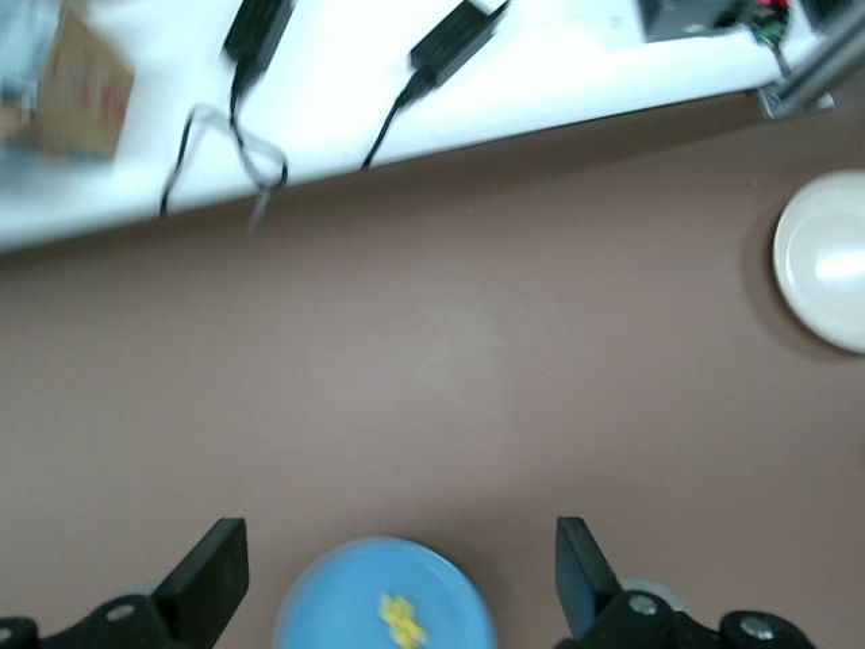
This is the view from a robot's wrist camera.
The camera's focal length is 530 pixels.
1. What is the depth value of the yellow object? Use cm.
about 50.5 cm
